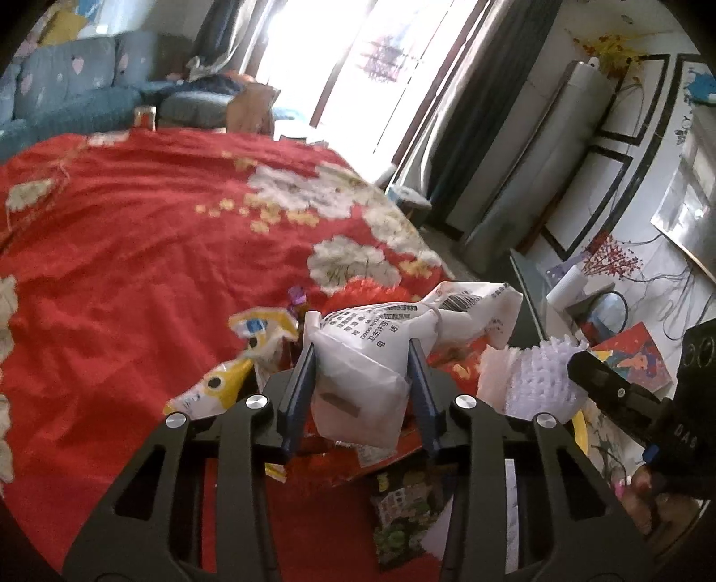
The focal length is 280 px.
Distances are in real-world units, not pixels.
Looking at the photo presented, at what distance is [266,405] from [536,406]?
15.0cm

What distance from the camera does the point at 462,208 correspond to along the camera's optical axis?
6.535ft

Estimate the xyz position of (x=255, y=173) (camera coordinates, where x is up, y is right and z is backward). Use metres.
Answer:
(0.175, -0.160, -0.387)

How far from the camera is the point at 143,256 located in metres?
0.190

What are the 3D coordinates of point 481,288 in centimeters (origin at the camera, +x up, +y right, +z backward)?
(-0.3, 8.4, -17.4)

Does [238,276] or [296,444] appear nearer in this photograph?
[296,444]

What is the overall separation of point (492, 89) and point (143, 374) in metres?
2.103

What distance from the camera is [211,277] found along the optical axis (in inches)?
8.31

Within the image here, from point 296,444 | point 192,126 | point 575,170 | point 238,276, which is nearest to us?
point 296,444

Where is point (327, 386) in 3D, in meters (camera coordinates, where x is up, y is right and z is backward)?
(-0.044, -0.013, -0.113)

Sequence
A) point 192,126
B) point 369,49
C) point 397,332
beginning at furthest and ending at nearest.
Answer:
point 369,49 > point 192,126 > point 397,332

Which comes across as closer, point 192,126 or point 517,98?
point 192,126

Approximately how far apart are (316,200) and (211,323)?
0.854 feet

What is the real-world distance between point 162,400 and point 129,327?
6.3 centimetres

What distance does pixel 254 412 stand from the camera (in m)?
0.070

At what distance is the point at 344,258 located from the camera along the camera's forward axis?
0.311 metres

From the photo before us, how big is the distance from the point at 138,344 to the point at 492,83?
2100mm

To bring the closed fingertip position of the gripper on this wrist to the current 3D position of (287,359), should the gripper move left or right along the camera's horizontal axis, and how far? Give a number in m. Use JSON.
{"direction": "left", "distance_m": 0.046}

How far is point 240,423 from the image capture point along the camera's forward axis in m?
0.065

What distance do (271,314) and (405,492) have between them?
0.151 metres

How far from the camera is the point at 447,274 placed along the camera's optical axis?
1.240 feet

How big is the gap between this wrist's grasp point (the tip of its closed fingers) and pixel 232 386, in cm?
7.4

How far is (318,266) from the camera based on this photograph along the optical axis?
0.932ft

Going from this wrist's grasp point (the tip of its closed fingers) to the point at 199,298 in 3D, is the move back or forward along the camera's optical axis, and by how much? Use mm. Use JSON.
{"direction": "forward", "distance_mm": 62}

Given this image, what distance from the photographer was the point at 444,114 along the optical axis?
1.519 meters

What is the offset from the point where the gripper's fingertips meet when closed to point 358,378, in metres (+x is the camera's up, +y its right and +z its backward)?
(-0.003, 0.001, 0.024)

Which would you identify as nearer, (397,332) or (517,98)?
(397,332)
